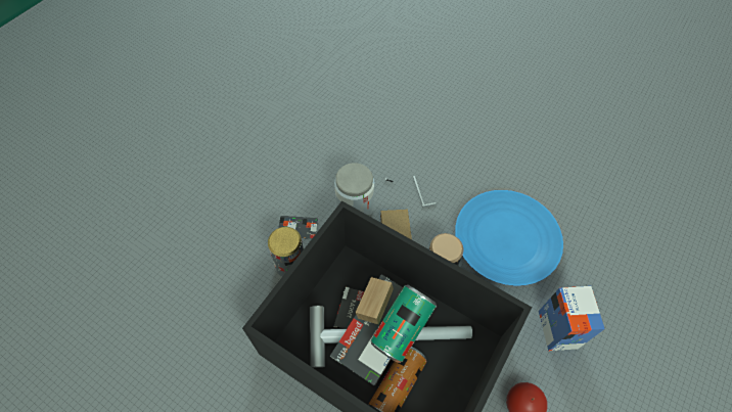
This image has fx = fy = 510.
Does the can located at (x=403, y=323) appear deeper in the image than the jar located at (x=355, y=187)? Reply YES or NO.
NO
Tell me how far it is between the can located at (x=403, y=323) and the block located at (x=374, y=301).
around 8.0 cm
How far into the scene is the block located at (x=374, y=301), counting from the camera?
around 92.6 cm
